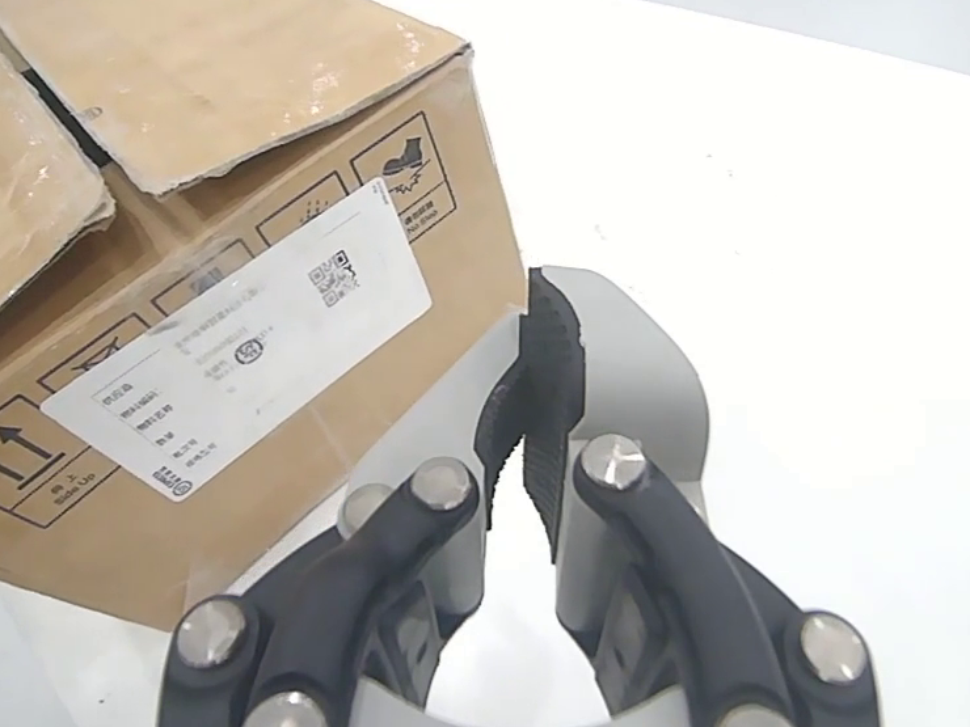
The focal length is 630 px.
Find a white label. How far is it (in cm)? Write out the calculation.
Position in the image: (188, 397)
Edges: (106, 455), (409, 246)
Apparent span = sqrt((409 - 106)^2 + (455 - 246)^2) = 368 px
Real span ≈ 12.7 cm
Depth = focal length * real span / apparent span = 630 * 12.7 / 368 = 21.7 cm
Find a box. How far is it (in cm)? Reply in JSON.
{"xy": [287, 242], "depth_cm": 21.3}
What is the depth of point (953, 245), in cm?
32.5
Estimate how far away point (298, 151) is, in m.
0.205
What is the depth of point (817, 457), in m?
0.275
